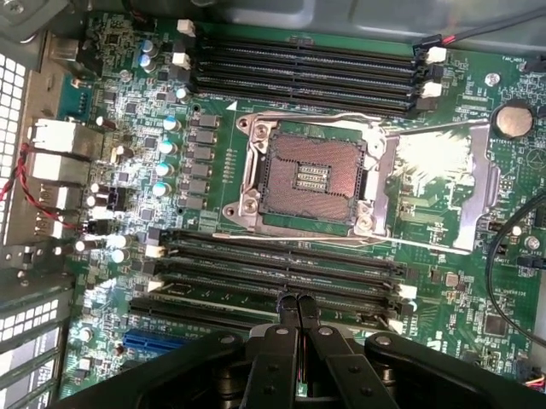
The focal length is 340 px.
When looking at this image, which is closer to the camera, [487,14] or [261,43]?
[487,14]

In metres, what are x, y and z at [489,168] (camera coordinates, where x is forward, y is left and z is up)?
(0.143, -0.093, 0.017)

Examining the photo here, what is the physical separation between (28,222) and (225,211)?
117 millimetres

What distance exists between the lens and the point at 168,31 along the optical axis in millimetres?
218

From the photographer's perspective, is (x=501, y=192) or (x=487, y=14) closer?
(x=487, y=14)

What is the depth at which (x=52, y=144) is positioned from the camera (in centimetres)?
19.1

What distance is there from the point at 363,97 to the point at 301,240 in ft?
0.317

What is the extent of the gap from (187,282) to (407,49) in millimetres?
197

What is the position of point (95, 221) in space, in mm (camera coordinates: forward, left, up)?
(205, 108, -8)

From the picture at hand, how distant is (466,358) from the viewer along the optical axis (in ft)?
0.656

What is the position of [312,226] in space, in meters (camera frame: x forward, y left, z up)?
(0.208, -0.025, -0.011)

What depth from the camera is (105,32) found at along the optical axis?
0.222m

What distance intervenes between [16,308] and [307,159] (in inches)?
7.09

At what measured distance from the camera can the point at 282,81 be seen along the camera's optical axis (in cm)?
20.9

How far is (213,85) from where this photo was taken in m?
0.212

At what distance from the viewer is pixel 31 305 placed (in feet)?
0.605

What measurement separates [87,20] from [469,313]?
1.014ft

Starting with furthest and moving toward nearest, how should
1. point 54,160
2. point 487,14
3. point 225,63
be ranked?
1. point 225,63
2. point 54,160
3. point 487,14

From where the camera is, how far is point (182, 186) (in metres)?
0.214

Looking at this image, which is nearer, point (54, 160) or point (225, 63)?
point (54, 160)

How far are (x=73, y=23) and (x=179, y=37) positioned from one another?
68 millimetres

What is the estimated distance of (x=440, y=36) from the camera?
192mm

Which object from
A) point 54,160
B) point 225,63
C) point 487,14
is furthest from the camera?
point 225,63
